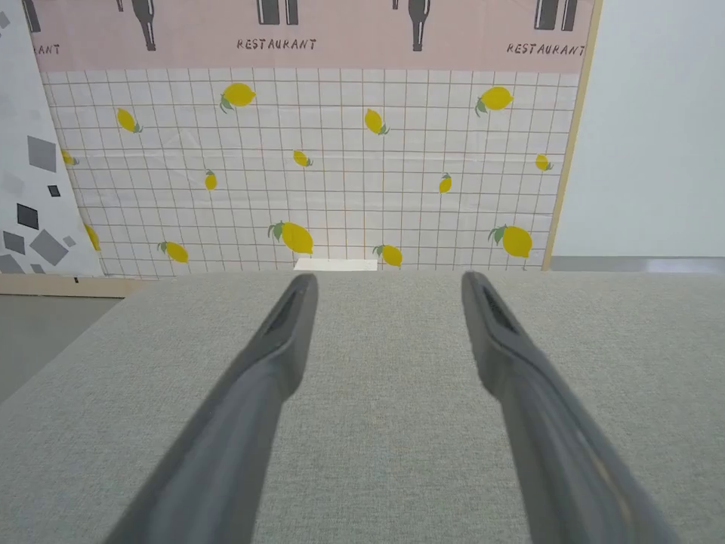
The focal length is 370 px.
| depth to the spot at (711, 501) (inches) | 7.9 |
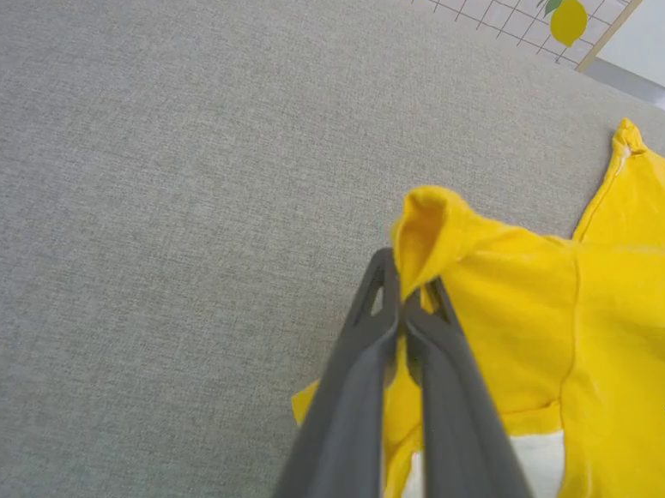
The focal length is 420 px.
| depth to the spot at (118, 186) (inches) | 8.5 |
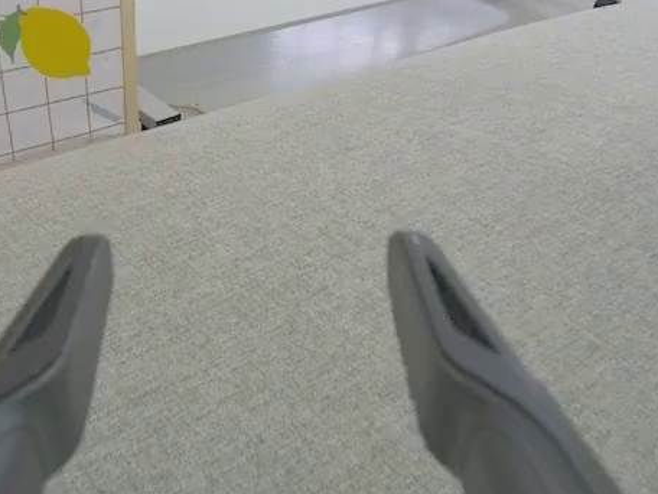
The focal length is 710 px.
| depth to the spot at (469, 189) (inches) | 11.4 |
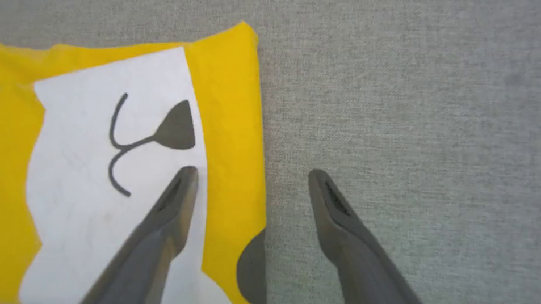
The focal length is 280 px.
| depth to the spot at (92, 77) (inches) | 4.6 |
